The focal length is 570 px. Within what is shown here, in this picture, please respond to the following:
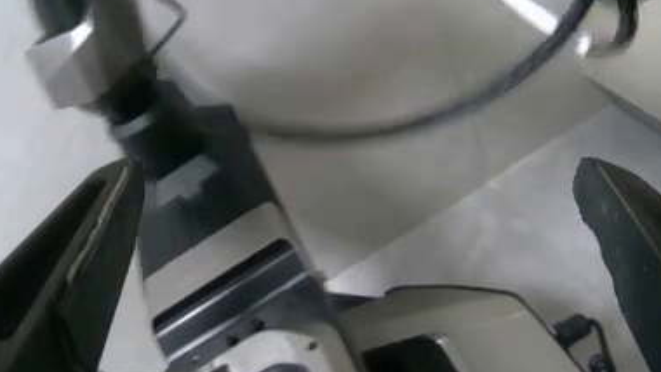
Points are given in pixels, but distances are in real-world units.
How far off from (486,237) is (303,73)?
419 millimetres

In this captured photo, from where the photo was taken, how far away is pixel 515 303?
86.3 cm

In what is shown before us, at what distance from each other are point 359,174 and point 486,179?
0.252 m

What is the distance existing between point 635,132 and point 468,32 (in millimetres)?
347

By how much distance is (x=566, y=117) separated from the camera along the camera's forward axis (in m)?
1.001

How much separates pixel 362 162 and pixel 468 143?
190mm

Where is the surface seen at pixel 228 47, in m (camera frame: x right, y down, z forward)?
(-0.137, -0.186, 0.761)

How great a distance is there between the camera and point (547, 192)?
0.966 metres

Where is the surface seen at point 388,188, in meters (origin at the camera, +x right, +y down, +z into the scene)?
(0.101, 0.004, 0.993)

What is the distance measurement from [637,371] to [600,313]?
9.0 cm

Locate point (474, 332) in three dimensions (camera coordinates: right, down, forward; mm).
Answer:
(215, 221, 856)

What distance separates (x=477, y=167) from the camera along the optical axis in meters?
1.010

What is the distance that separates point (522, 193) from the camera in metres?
0.987

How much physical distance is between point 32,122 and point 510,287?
736 mm

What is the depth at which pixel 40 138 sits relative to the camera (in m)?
0.766

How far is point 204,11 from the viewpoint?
72.5 centimetres

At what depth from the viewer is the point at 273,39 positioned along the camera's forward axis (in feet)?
2.529

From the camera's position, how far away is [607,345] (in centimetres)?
77.0
